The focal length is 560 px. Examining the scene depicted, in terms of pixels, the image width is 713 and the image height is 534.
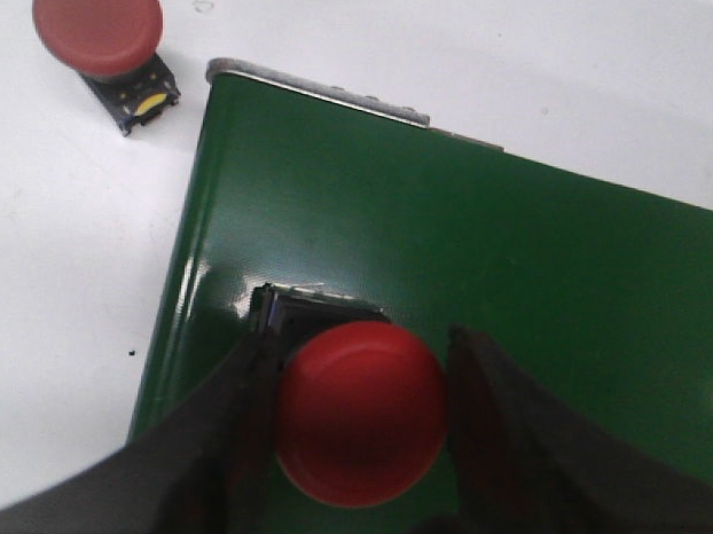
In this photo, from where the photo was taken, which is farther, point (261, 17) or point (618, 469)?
point (261, 17)

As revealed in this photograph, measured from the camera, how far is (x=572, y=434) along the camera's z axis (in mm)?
81

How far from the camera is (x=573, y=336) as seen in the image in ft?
0.73

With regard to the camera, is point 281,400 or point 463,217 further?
point 463,217

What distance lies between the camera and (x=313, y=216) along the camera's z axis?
7.78 inches

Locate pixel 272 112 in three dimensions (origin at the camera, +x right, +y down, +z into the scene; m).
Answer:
(-0.029, -0.054, 0.195)

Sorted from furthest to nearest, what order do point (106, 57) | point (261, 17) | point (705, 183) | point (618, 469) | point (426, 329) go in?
point (705, 183)
point (261, 17)
point (426, 329)
point (106, 57)
point (618, 469)

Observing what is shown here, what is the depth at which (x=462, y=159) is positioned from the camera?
0.698 ft

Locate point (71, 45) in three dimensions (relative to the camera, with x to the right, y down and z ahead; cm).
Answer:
(-9.0, -7.0, 17.6)

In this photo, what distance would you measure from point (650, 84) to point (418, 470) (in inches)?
11.46

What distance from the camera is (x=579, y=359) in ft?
0.73

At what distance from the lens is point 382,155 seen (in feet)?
0.67

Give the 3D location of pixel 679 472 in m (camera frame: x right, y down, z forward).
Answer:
(0.040, 0.026, 0.071)

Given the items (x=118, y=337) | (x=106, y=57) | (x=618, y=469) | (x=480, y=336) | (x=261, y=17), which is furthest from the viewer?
(x=261, y=17)

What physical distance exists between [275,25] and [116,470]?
24.0 centimetres

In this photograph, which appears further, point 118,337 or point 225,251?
point 118,337

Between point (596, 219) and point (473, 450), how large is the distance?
0.15m

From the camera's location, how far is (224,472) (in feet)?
0.28

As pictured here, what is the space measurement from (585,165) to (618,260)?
3.80 inches

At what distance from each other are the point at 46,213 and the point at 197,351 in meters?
0.11

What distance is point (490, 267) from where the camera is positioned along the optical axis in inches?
8.43

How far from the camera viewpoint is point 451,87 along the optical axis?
28.8 cm

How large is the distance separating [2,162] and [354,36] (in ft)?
0.55
